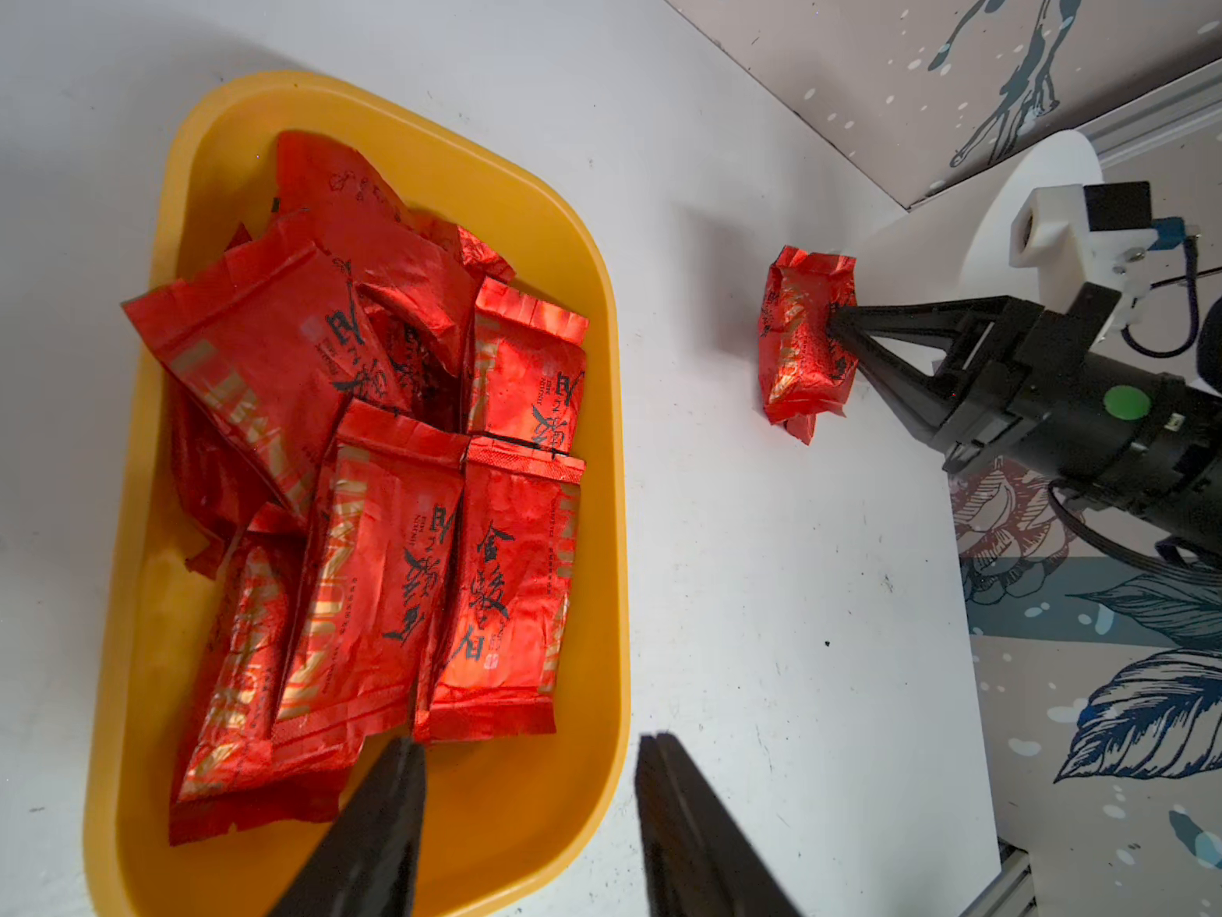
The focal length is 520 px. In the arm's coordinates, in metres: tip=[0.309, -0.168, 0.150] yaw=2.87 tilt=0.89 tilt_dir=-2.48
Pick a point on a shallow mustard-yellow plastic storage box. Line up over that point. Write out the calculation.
Shallow mustard-yellow plastic storage box: pixel (520, 794)
Where the gripper would land: (356, 674)
Error right in the image: about 0.066 m
Error up in the image: about -0.048 m
Image right, in the arm's axes = (cos(yaw), sin(yaw)) = (cos(2.87), sin(2.87)) = (-0.963, 0.268)
Image up, in the arm's axes = (-sin(yaw), cos(yaw)) = (-0.268, -0.963)
Move = error right * image right + error up * image up = 0.066 * (-0.963, 0.268) + (-0.048) * (-0.268, -0.963) = (-0.051, 0.064) m
New position = tip + move = (0.309, -0.168) + (-0.051, 0.064) = (0.258, -0.104) m
Length of the move = sqrt((-0.051)^2 + 0.064^2) = 0.082 m
Already lined up (within 0.02 m)? 0.082 >= 0.02, so no
